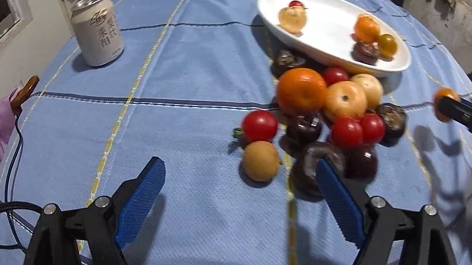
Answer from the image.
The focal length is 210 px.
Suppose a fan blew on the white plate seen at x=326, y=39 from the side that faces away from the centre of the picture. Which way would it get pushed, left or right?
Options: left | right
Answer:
left
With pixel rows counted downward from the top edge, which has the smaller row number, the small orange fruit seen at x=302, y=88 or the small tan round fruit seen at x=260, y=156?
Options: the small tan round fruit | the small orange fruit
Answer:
the small orange fruit
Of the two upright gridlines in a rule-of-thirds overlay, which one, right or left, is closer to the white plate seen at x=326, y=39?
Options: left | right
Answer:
right
